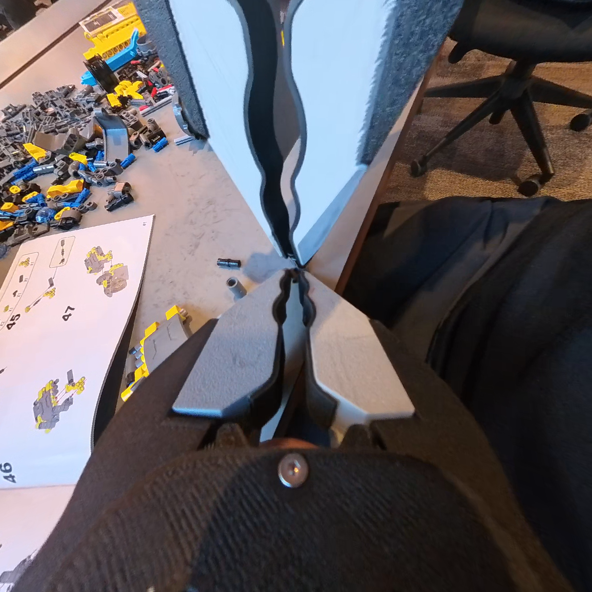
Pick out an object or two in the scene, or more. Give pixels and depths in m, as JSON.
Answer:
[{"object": "open instruction booklet", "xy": [64, 320], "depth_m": 0.172}, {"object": "grey table", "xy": [192, 198], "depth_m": 0.207}, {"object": "office chair", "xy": [512, 96], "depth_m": 0.814}, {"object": "small grey bush", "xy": [235, 285], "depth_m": 0.148}, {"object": "loose black pin", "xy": [229, 262], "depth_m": 0.168}]

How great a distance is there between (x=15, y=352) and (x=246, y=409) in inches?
7.73

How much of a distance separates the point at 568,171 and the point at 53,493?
145.7 centimetres

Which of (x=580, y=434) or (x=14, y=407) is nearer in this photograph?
(x=580, y=434)

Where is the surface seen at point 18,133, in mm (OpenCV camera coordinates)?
(-320, -188, 287)

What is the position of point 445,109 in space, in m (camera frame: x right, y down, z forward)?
(0.680, -0.850, 1.132)

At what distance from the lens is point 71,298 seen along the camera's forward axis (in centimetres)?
18.2

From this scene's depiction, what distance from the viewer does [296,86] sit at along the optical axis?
0.234 feet

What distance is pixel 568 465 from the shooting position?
0.094m

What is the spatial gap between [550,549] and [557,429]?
0.151ft

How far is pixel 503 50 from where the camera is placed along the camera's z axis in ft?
2.180

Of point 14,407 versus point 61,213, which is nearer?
point 14,407

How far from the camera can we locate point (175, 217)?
201 millimetres

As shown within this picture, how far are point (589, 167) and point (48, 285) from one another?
1.497 meters

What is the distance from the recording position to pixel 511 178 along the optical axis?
927mm

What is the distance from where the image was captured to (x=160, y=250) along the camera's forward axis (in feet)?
0.623

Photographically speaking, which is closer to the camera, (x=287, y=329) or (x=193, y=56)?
(x=193, y=56)

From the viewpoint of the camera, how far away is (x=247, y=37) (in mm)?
68
